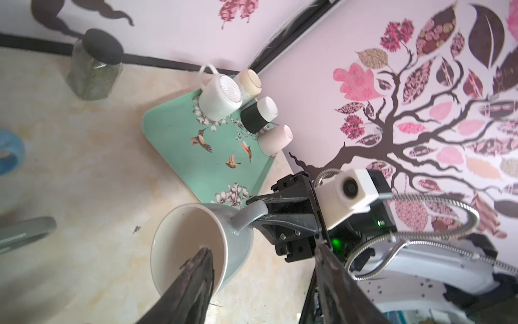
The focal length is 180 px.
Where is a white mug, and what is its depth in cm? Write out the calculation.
Pixel: (220, 100)
Edge pixels: (198, 101), (232, 79)
Apparent size = √((232 − 198)² + (101 − 79)²) = 40 px
Physical size ≈ 10.4 cm
Distance from the camera = focal length × physical size ÷ apparent size = 180 × 10.4 ÷ 40 = 46.8 cm
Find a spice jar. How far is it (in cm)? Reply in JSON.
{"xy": [98, 51], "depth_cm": 23.6}
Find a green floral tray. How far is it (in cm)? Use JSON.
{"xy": [198, 144], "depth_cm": 43.1}
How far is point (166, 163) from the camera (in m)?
0.354
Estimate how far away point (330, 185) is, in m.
0.224
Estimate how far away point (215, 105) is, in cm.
45.1
